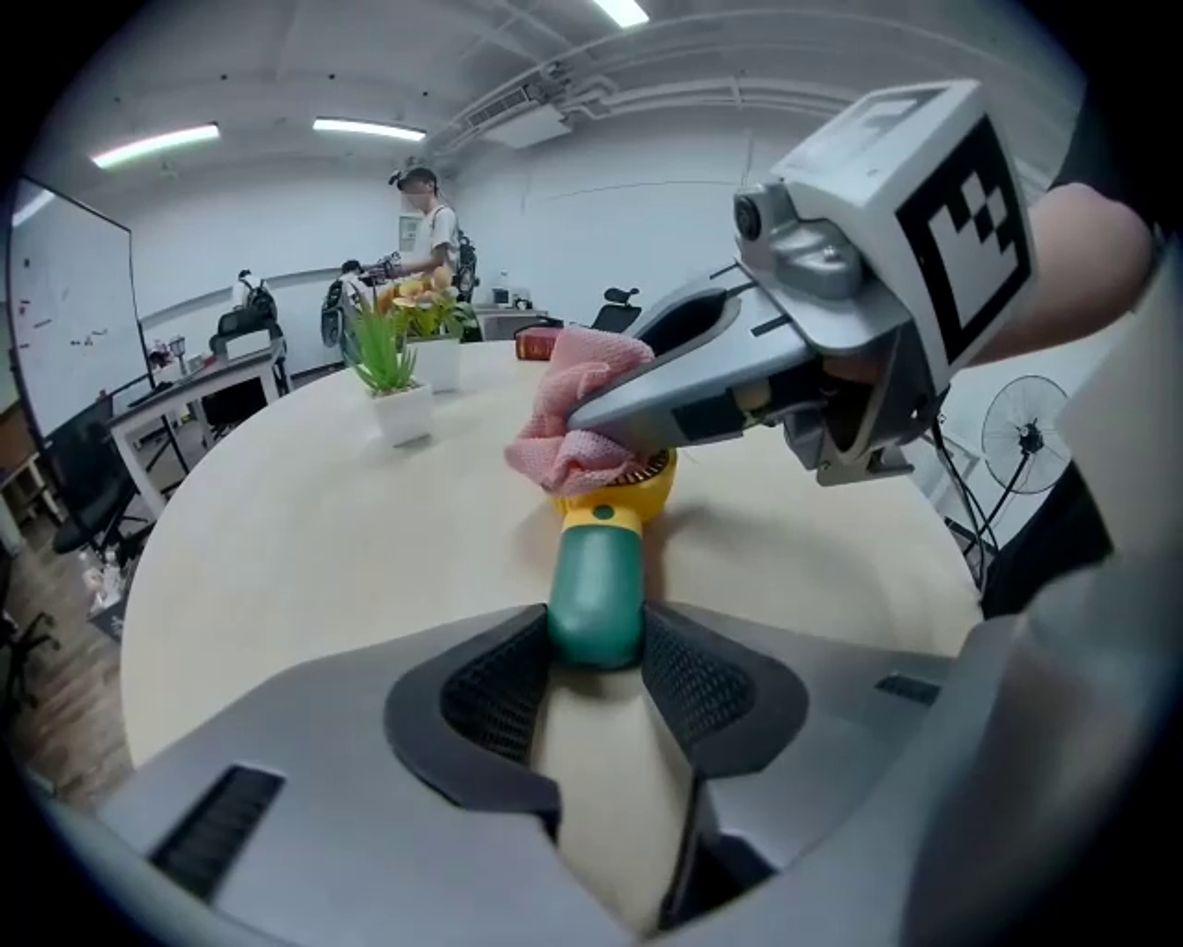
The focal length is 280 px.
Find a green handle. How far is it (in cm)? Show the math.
Pixel: (597, 590)
Endpoints: (592, 666), (599, 526)
Size in pixels = sqrt((599 - 592)^2 + (666 - 526)^2) = 140 px
True size ≈ 5.4 cm
Distance from the camera = focal length * true size / size in pixels = 280 * 5.4 / 140 = 10.8 cm
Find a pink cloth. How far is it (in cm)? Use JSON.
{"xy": [564, 461], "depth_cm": 11.8}
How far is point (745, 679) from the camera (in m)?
0.050
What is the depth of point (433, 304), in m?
0.281
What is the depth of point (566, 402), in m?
0.131
